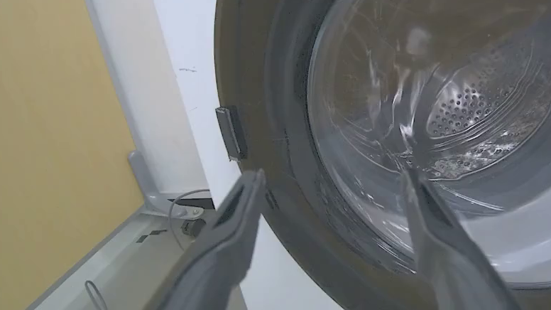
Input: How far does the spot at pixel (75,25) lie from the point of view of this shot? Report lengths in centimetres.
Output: about 92.9 centimetres
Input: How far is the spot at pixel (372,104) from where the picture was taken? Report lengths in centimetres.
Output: about 38.5 centimetres
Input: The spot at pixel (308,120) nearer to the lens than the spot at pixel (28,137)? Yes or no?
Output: yes
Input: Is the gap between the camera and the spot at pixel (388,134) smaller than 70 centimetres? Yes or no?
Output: yes
